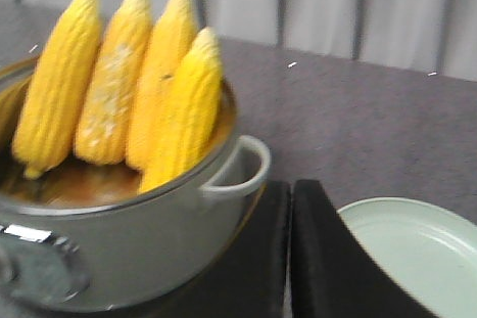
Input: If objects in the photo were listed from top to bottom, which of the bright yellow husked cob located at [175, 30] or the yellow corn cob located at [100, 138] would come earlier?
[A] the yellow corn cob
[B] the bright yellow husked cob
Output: [B]
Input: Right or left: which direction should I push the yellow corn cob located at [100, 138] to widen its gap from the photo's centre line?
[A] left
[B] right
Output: [A]
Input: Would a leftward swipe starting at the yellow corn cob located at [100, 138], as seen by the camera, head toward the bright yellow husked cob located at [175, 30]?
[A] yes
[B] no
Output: [B]
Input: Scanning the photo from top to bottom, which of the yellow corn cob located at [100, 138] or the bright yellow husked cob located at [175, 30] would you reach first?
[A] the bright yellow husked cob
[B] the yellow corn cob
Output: [A]
